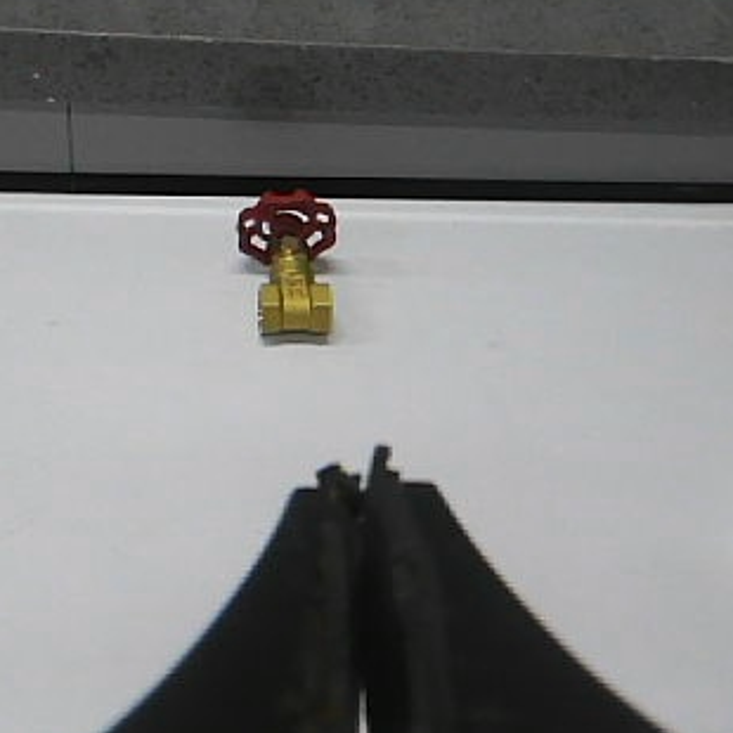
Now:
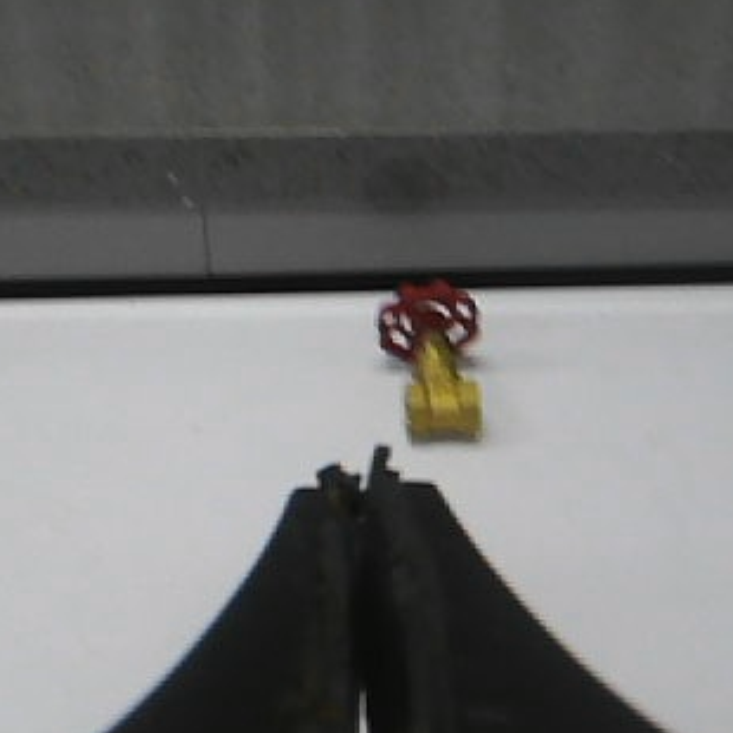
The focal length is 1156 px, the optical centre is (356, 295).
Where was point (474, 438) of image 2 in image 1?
[324, 339]
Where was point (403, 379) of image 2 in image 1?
[258, 281]
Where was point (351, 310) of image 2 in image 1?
[209, 213]
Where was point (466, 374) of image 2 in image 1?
[320, 278]
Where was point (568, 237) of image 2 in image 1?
[429, 152]
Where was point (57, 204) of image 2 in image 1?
out of view
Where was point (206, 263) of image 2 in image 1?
[71, 163]
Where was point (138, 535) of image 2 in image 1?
out of view
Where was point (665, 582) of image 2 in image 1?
[492, 477]
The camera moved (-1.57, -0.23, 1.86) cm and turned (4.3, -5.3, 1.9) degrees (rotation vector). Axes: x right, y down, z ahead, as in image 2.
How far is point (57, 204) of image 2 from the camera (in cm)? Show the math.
Same point in image 1: out of view, so can't triangulate
Depth by eye ≈ 61.6 cm
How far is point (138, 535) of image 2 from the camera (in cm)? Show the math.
Same point in image 1: out of view, so can't triangulate
Depth by eye ≈ 48.3 cm
